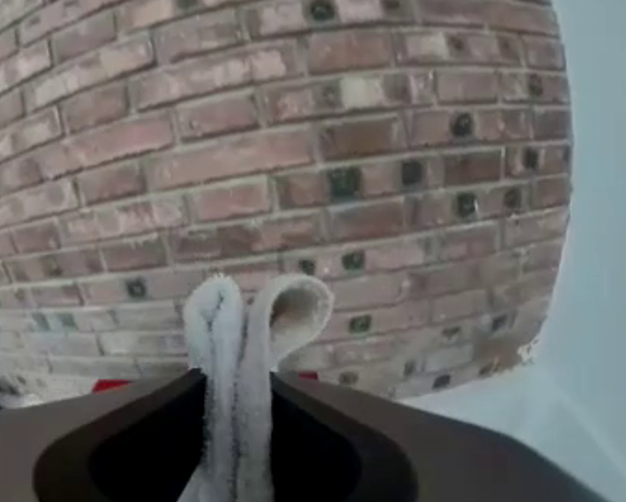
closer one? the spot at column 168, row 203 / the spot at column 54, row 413 the spot at column 54, row 413
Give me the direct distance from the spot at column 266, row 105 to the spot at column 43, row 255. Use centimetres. 46.3cm
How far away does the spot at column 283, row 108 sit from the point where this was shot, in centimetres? 34.6cm
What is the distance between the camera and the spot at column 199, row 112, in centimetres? 32.8cm
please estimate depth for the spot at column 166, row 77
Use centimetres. 30.2cm
